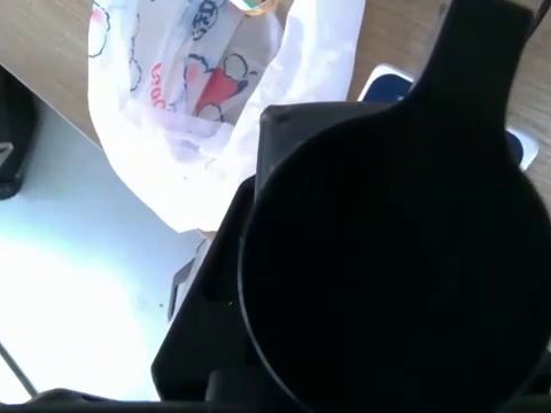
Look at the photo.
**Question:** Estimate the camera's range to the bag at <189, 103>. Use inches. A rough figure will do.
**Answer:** Approx. 14 in

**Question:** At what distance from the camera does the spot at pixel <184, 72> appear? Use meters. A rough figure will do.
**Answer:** Approx. 0.34 m

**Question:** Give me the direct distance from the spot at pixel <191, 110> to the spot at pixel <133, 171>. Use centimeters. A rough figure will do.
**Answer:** Approx. 10 cm

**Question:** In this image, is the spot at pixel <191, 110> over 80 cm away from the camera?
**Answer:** Nope

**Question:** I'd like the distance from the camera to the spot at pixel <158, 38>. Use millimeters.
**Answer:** Approx. 328 mm

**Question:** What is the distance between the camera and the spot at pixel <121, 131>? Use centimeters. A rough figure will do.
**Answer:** Approx. 29 cm

